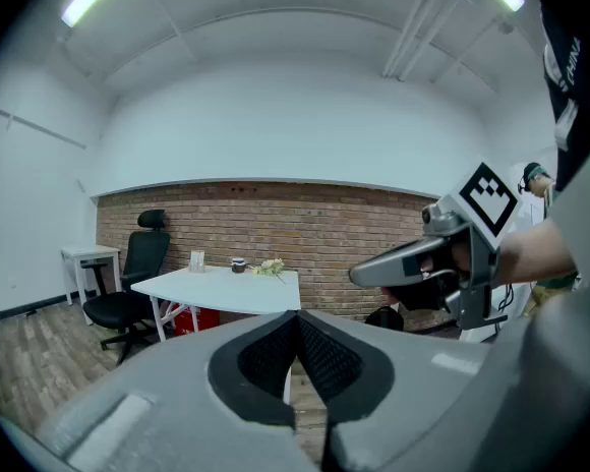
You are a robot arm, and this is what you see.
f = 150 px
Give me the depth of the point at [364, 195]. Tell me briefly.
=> Close to 1.21 metres.
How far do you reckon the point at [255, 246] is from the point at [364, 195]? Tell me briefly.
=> Close to 1.00 metres.
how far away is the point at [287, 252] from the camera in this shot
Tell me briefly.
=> Approximately 1.21 metres.
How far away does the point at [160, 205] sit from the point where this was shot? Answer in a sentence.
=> The point at [160, 205] sits about 1.23 metres away.
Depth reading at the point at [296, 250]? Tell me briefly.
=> Looks like 1.21 metres.
